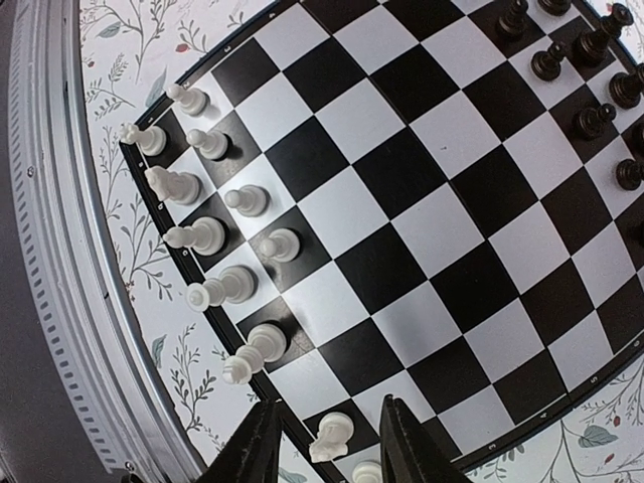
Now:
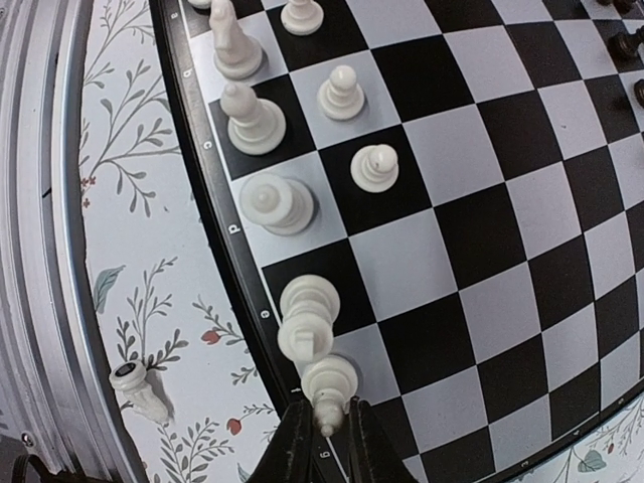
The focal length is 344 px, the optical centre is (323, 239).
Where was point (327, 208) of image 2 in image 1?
[262, 277]
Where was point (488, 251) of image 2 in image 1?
[388, 280]
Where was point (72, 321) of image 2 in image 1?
[143, 377]
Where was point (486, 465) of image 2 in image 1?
[450, 449]
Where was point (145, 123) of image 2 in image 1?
[152, 238]
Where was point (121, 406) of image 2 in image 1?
[186, 428]
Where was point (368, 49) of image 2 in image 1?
[262, 153]
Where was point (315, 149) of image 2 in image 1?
[245, 240]
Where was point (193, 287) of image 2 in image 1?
[209, 341]
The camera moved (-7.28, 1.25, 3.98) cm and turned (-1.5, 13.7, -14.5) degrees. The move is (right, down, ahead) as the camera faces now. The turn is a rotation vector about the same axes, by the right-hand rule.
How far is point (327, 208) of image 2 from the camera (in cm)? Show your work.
Same point in image 1: (262, 277)
Lens distortion: small
Without the rotation = (262, 277) rotated by (1.5, -13.7, 14.5) degrees = (165, 242)
Parallax in x = 165 - 327 = -162 px
Pixels from centre = 165 - 323 = -158 px
Depth = (focal length * move right - pixels from centre * move ahead) / parallax = (344 * (-7.28) - (-158) * 3.98) / (-162) = (-2504.32 - (-628.84)) / (-162) = -1875.48 / (-162) = 11.6 cm
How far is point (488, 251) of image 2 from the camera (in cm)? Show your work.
Same point in image 1: (388, 280)
Lens distortion: too large to triangulate
Estimated depth ≈ 11.6 cm
